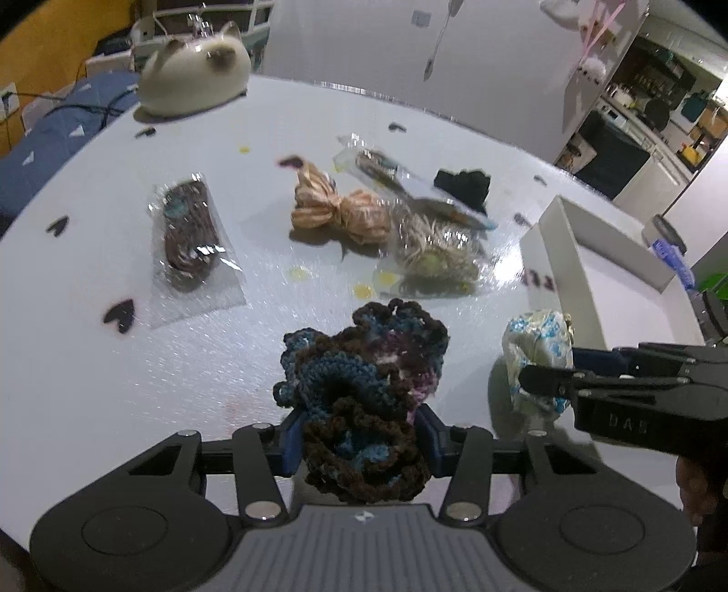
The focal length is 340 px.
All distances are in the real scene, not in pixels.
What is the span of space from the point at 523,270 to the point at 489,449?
30.5 centimetres

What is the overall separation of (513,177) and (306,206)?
1.188 ft

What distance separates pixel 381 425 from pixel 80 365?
220 mm

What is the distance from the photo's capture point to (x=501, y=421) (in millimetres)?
242

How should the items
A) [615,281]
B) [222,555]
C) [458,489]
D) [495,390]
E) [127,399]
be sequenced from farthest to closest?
[615,281], [495,390], [127,399], [458,489], [222,555]

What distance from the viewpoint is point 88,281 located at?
213 mm

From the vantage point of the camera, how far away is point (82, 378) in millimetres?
178

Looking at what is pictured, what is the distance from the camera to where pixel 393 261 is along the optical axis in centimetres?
29.5

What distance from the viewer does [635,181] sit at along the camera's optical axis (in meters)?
1.631

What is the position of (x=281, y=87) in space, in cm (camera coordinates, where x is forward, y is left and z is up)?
(44.7, 13.7, 41.2)

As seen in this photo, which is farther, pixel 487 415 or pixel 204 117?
pixel 204 117

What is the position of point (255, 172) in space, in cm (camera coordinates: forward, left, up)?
(31.7, 11.3, 16.9)

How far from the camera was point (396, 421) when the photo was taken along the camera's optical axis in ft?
0.411

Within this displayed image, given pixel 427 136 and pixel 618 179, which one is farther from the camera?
pixel 618 179

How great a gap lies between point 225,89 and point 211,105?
3.1 centimetres

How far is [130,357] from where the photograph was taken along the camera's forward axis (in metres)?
0.197

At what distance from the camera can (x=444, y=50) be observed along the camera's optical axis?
0.797 metres

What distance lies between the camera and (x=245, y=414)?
0.662ft

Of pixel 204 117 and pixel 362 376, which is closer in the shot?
pixel 362 376

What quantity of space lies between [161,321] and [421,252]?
0.207m

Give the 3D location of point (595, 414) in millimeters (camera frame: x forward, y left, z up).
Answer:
(125, -106, -37)

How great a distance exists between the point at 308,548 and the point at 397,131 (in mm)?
509

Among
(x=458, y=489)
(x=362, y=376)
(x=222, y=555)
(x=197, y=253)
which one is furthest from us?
(x=197, y=253)
